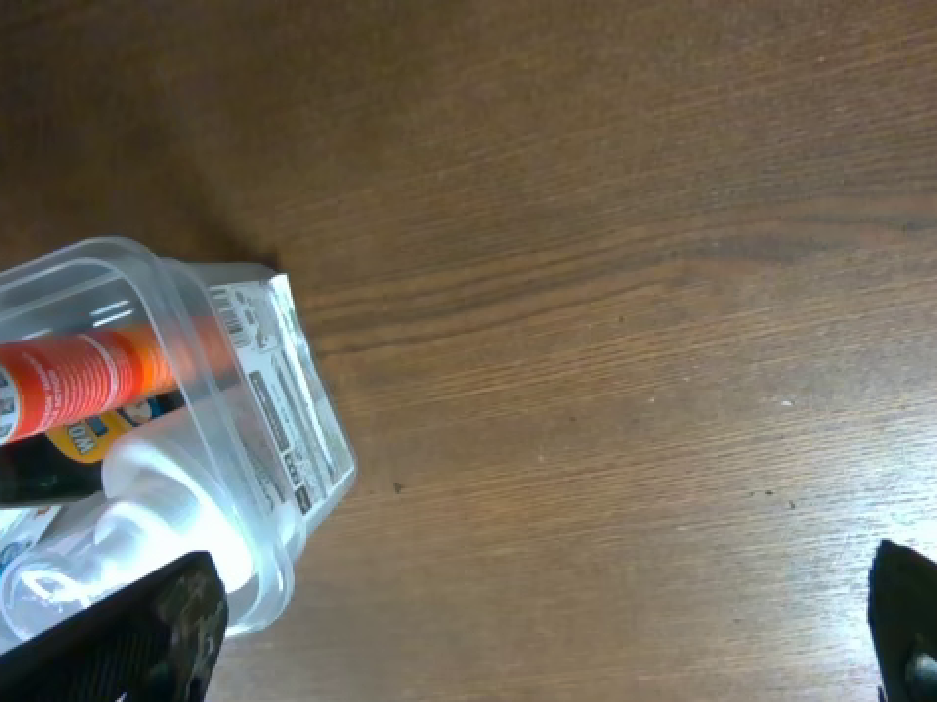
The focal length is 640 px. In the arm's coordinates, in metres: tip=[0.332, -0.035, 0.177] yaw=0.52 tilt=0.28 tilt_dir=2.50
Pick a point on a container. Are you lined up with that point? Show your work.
Container: at (99, 285)
Going straight down, the gripper lands at: (574, 360)
Error right in the image ≈ -0.152 m
Error up in the image ≈ 0.036 m
Image right, in the arm's axes = (cos(yaw), sin(yaw)) = (cos(0.52), sin(0.52)) = (0.868, 0.497)
Image up, in the arm's axes = (-sin(yaw), cos(yaw)) = (-0.497, 0.868)
Move = error right · image right + error up · image up = -0.152 · (0.868, 0.497) + 0.036 · (-0.497, 0.868) = (-0.150, -0.044) m
New position = tip + move = (0.332, -0.035) + (-0.150, -0.044) = (0.182, -0.079) m
Length of the move = √((-0.150)² + (-0.044)²) = 0.156 m
Lined up (within 0.02 m)? 0.156 ≥ 0.02, so no
